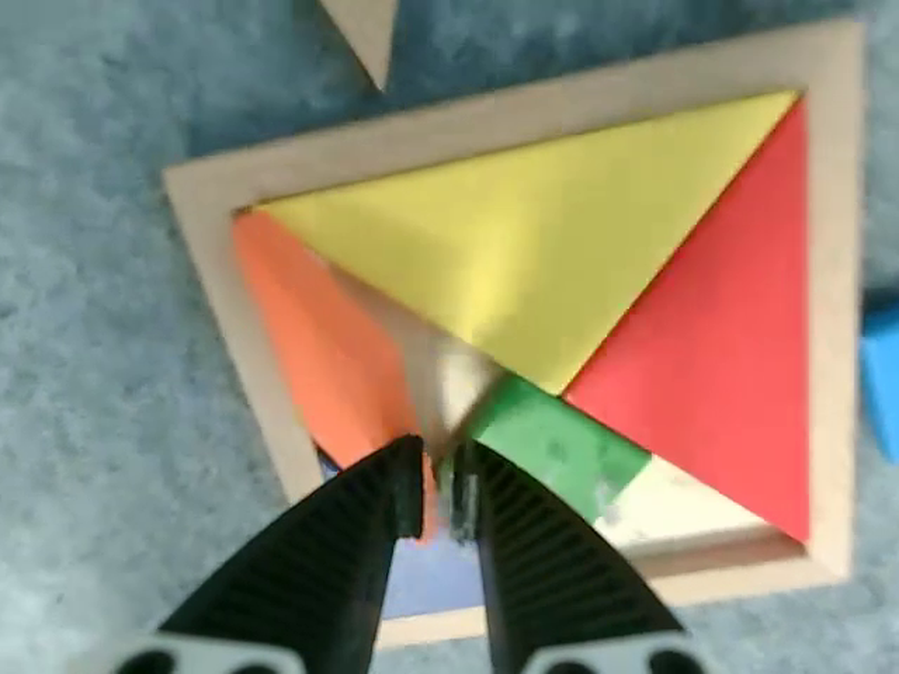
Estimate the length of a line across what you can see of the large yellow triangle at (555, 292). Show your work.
Actual size ≈ 4.5 cm
Edge pixels: (524, 146), (574, 377)
Size in the image = √((574 - 524)² + (377 - 146)²) = 236 px
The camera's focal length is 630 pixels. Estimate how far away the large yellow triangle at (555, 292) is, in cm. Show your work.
Depth = focal length · actual size / size in the image = 630 · 4.5 / 236 = 12.0 cm
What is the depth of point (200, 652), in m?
0.073
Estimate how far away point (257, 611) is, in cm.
8.1
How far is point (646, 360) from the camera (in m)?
0.125
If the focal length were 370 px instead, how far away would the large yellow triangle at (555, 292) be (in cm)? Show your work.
Depth = focal length · actual size / size in the image = 370 · 4.5 / 236 = 7.1 cm
